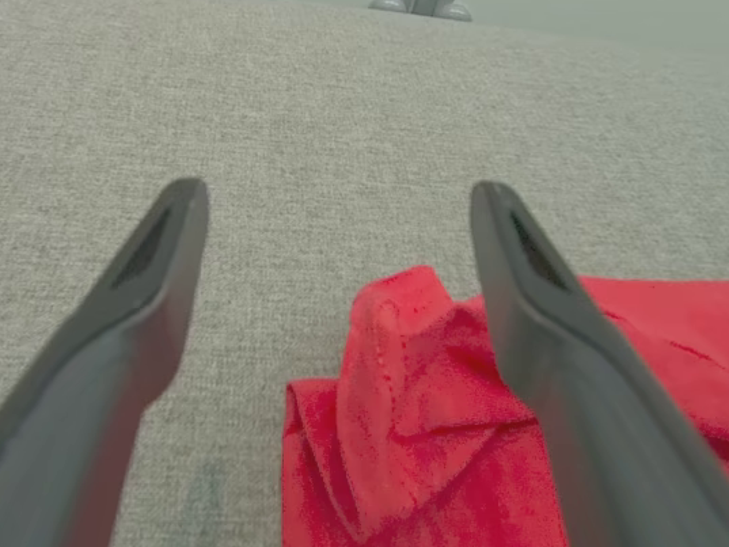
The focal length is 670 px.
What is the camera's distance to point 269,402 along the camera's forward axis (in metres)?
0.174

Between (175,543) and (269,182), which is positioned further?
(269,182)

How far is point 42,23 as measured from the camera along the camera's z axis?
268mm

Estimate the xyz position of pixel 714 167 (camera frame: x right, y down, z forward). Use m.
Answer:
(0.150, -0.046, 0.291)

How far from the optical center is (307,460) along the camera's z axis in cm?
16.4

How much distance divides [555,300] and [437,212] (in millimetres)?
149

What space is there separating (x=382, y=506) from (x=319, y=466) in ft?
0.056

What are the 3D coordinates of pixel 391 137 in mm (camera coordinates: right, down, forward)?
(11, -53, 255)

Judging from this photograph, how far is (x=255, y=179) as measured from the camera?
0.224 metres

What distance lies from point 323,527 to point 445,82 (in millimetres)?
206

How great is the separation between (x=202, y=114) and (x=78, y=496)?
7.82 inches

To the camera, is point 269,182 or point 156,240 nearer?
point 156,240

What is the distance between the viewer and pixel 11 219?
192 mm

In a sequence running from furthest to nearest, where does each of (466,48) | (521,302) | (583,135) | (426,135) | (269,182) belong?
(466,48) → (583,135) → (426,135) → (269,182) → (521,302)

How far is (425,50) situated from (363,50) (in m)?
0.034

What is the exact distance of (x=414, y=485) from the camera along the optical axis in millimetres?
161

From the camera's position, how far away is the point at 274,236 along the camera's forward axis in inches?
8.21

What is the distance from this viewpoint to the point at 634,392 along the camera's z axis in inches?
2.96

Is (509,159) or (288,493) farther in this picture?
(509,159)

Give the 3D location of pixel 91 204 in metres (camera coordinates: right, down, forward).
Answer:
(-0.085, -0.021, 0.202)

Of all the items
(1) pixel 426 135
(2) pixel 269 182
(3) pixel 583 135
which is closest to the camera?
(2) pixel 269 182

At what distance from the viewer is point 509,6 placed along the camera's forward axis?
662 millimetres

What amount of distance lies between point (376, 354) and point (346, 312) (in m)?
0.033
